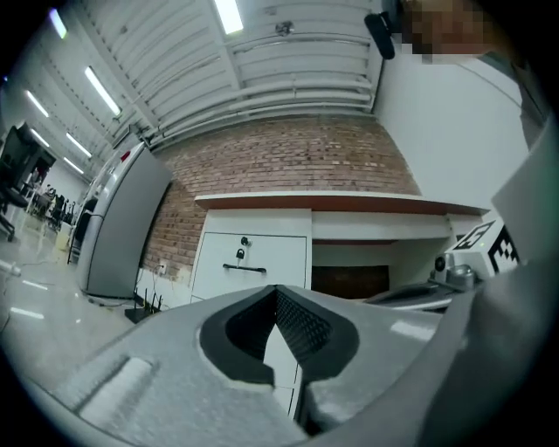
is point x=396, y=225 more distant from the lens than point x=366, y=118
nope

does point x=351, y=182 sit closer to the lens than point x=172, y=165 does
yep

Could you check if point x=302, y=185 is closer to the camera than 0.43 meters?
nope

Measure point x=302, y=185 to point x=172, y=165, straight line. I need it in meters. Reply in plain English.
Point x=172, y=165 lies at a distance from point x=302, y=185 of about 1.93 meters.

Estimate the camera's range to point x=237, y=154. I need it in meters. Reply in plain English.
The range from the camera to point x=237, y=154 is 1.34 meters.

